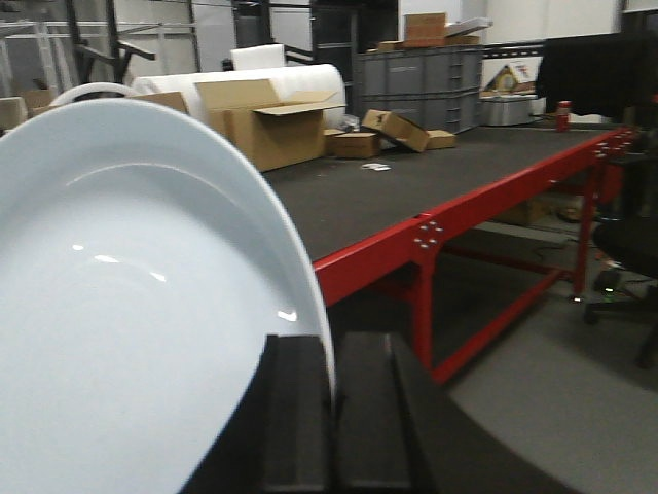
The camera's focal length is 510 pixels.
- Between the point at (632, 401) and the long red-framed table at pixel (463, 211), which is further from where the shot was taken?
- The point at (632, 401).
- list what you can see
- A white plate-like object, dark gripper fingers, a long table with a red frame, cardboard boxes, a big white roll, grey plastic crates and part of a black chair.
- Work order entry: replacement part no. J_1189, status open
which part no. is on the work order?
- J_1189
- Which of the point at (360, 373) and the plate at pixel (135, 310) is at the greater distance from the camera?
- The plate at pixel (135, 310).
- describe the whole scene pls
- It looks like a workshop or warehouse area with a grey floor. A long dark-topped table on a red frame runs across the view, with open cardboard boxes, a white roll and grey crates on or behind it. A glossy white plate-like object fills the left foreground by the dark gripper, and a black chair is partly visible on the right.
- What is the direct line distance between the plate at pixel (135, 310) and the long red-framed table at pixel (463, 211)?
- Around 951 millimeters.
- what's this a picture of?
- A shiny white plate-like object up close at the gripper, with a long red-framed workbench holding cardboard boxes behind it.
